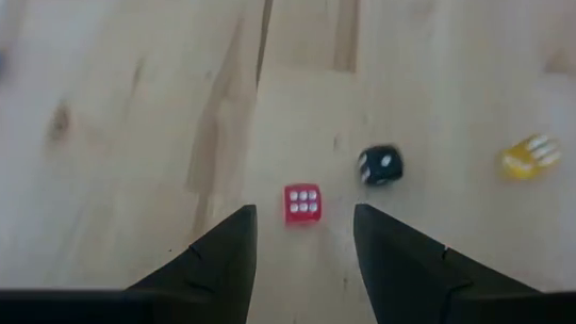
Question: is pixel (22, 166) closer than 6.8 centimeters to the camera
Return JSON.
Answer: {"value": false}

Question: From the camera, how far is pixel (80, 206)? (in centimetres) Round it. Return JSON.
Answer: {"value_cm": 14}

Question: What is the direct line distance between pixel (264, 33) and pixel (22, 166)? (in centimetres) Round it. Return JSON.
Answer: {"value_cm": 12}

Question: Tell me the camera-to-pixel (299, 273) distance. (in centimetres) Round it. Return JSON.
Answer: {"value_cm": 13}

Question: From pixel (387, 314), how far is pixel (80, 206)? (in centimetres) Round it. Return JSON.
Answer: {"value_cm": 12}

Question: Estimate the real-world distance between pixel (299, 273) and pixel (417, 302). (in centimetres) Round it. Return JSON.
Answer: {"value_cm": 7}

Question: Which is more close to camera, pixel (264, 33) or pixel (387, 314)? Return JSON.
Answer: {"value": "pixel (387, 314)"}

